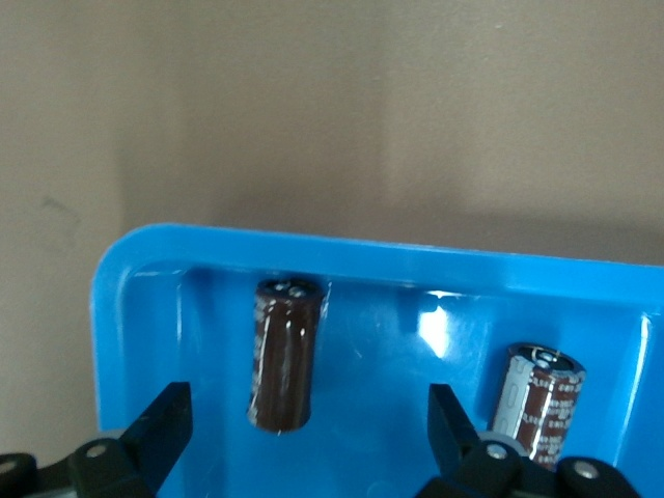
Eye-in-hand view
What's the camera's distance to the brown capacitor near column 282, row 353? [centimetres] 15.7 centimetres
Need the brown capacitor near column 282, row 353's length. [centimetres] 6.6 centimetres
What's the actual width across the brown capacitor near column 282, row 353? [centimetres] 2.4 centimetres
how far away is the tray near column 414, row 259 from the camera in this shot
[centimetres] 14.6 centimetres
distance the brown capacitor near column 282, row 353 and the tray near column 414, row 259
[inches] 2.5 inches
